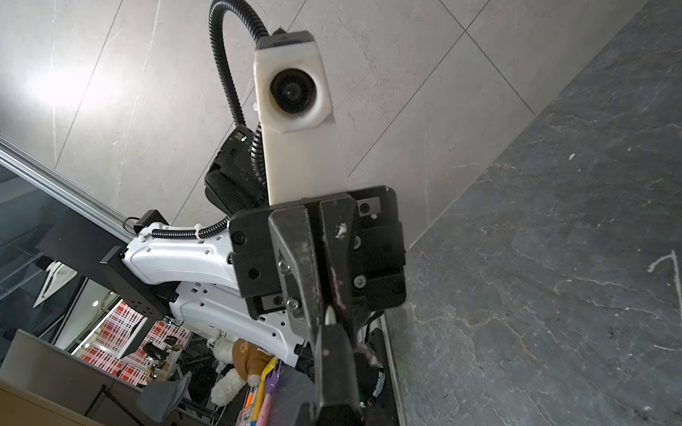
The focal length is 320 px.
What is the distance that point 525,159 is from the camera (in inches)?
21.12

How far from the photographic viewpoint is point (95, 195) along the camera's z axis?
71.2 cm

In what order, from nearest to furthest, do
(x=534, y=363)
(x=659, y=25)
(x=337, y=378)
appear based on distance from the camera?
1. (x=337, y=378)
2. (x=534, y=363)
3. (x=659, y=25)

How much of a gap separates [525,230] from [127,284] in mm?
531

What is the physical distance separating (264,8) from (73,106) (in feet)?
1.375

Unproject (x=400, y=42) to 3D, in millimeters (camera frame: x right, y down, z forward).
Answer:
(110, -293, 619)

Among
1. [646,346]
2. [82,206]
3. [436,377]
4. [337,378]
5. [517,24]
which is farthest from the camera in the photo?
[82,206]

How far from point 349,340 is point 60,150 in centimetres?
83.5

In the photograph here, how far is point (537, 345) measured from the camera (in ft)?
1.097

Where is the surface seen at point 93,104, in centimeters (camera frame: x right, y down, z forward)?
(-48.7, -19.9, 64.6)

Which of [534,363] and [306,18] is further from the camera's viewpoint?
[306,18]

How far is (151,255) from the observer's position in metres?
0.377

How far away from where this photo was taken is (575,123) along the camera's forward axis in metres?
0.494

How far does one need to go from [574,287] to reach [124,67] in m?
0.790

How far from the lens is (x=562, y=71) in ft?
2.098

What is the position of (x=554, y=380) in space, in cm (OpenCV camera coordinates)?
(20.5, 15.2, 30.1)

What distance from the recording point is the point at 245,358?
90.7cm

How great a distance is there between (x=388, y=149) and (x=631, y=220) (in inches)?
16.84

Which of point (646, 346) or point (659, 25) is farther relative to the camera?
point (659, 25)

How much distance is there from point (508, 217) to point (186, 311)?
485 millimetres

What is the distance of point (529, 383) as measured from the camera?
0.317 meters

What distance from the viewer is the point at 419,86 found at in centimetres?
64.7

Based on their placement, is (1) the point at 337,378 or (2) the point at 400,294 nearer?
(1) the point at 337,378
